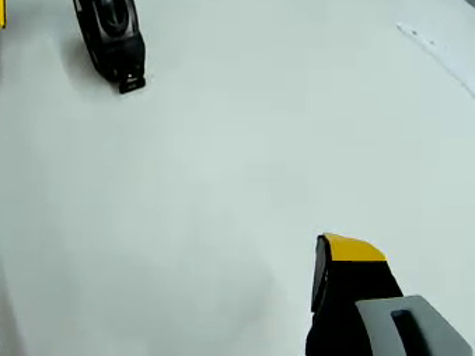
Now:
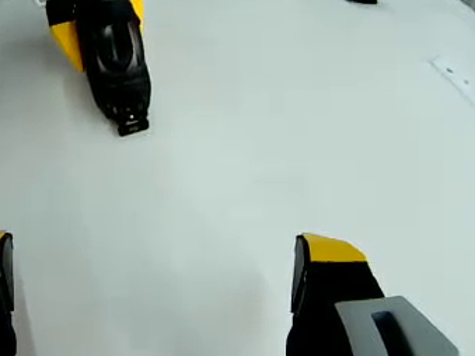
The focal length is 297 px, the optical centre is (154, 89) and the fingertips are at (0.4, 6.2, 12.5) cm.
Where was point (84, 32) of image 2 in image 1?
[85, 3]
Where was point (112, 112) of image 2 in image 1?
[112, 74]
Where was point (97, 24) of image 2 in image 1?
out of view
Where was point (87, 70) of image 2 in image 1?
[86, 38]
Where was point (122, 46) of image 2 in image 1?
[120, 13]
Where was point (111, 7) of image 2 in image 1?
out of view
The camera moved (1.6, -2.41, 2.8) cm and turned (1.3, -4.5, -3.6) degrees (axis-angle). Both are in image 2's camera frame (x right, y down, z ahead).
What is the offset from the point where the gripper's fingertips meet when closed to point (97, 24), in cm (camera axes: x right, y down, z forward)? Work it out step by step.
Same point in image 1: out of view, so can't triangulate
Depth by eye ≈ 20.8 cm
Right of the camera ≈ -4.1 cm
Down from the camera ≈ -4.7 cm
Offset = (right, down, depth) − fingertips = (-4.1, -4.7, 20.8) − (0.4, 6.2, 12.5) = (-4.5, -10.9, 8.3) cm
Between the fingers? no
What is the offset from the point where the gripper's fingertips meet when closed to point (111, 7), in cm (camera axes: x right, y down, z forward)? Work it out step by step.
Same point in image 1: out of view, so can't triangulate
Depth by eye ≈ 20.8 cm
Right of the camera ≈ -3.1 cm
Down from the camera ≈ -5.9 cm
Offset = (right, down, depth) − fingertips = (-3.1, -5.9, 20.8) − (0.4, 6.2, 12.5) = (-3.5, -12.1, 8.3) cm
Between the fingers? no
